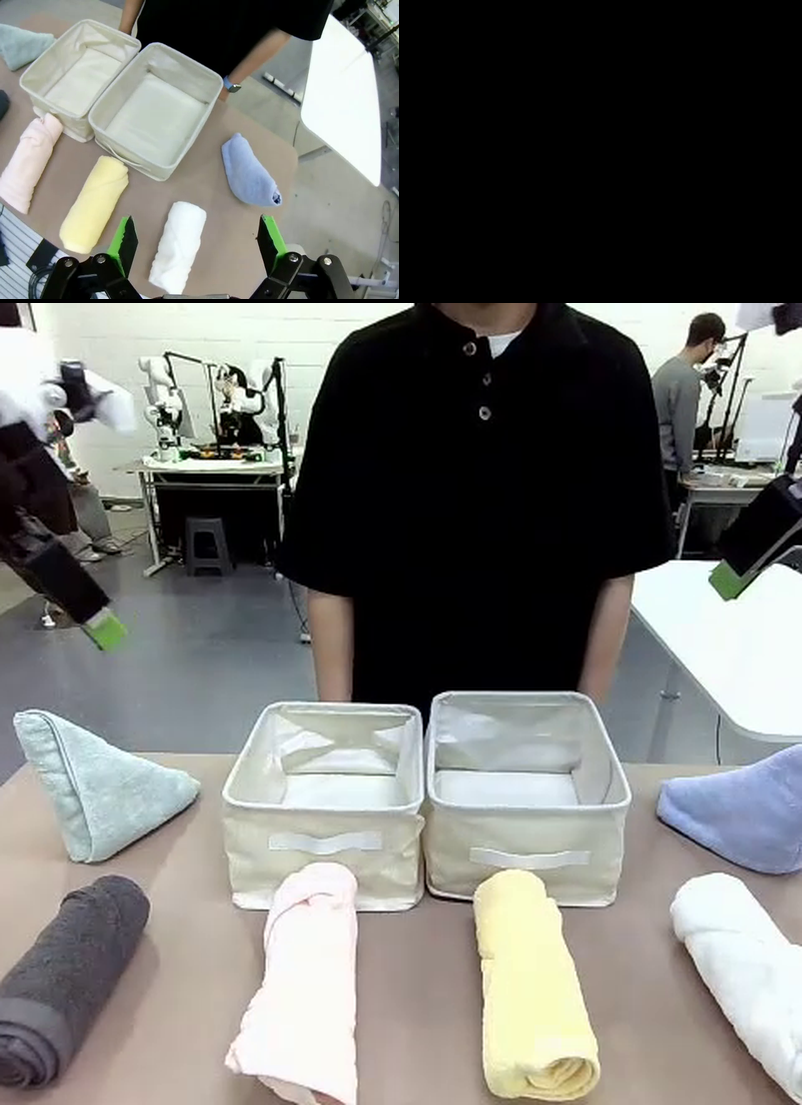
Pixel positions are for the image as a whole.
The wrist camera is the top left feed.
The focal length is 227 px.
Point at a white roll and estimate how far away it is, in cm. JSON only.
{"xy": [179, 244], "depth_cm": 46.4}
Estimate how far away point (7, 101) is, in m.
0.476
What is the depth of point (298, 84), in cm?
195.9
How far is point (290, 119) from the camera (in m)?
1.972
